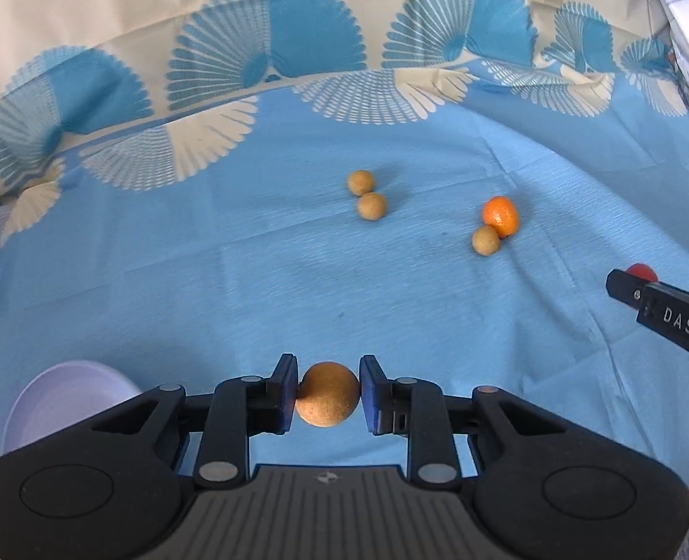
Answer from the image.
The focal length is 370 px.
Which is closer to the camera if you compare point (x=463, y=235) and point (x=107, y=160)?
point (x=463, y=235)
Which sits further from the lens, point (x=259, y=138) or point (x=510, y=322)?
point (x=259, y=138)
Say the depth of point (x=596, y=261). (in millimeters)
320 mm
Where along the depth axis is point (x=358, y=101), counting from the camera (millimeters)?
430 mm
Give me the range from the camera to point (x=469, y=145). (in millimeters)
392 mm
